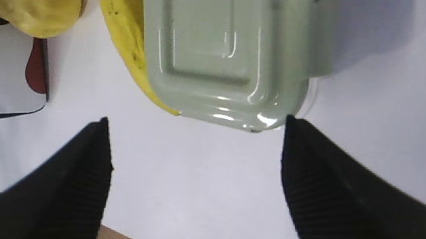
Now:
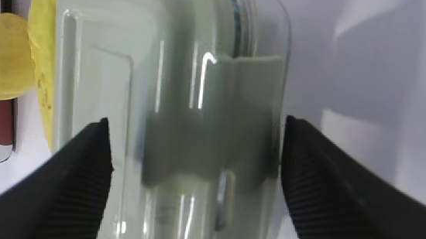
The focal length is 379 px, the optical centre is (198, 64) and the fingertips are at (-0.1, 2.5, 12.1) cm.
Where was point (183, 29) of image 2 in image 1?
out of view
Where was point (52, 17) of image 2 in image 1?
out of view
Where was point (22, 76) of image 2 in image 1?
[68, 9]
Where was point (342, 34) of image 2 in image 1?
out of view
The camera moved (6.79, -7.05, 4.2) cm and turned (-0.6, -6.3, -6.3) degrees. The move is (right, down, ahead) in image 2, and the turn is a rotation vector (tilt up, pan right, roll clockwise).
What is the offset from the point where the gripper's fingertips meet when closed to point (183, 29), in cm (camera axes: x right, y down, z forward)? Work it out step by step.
Same point in image 1: out of view, so can't triangulate
Depth ≈ 10.9 cm
Right of the camera = (x - centre x) * depth / focal length = (183 - 198) * 10.9 / 379 = -0.4 cm
Down from the camera = (y - centre y) * depth / focal length = (29 - 64) * 10.9 / 379 = -1.0 cm
From the fingertips = (right, down, depth) - fingertips = (-0.4, -1.0, 10.9) - (-0.1, 2.5, 12.1) = (-0.3, -3.5, -1.2) cm
Between the fingers? no
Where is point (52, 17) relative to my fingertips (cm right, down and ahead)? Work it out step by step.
Same point in image 1: out of view, so can't triangulate
Depth ≈ 23.7 cm
Right of the camera = (x - centre x) * depth / focal length = (52 - 198) * 23.7 / 379 = -9.1 cm
Down from the camera = (y - centre y) * depth / focal length = (17 - 64) * 23.7 / 379 = -2.9 cm
From the fingertips = (right, down, depth) - fingertips = (-9.1, -2.9, 23.7) - (-0.1, 2.5, 12.1) = (-9.0, -5.4, 11.6) cm
Between the fingers? no
